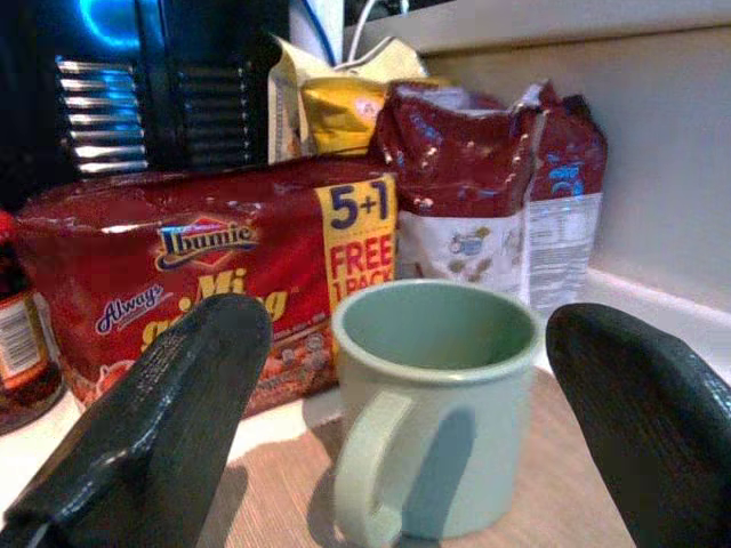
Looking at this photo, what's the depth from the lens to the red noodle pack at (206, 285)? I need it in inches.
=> approx. 8.6 inches
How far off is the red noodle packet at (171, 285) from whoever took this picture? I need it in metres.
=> approx. 0.210 metres
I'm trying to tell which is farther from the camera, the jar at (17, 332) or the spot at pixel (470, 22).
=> the spot at pixel (470, 22)
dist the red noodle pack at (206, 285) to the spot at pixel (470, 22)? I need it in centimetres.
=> approx. 31.1 centimetres
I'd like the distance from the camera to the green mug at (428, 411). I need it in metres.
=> approx. 0.159 metres
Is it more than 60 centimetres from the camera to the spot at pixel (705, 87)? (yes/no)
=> no
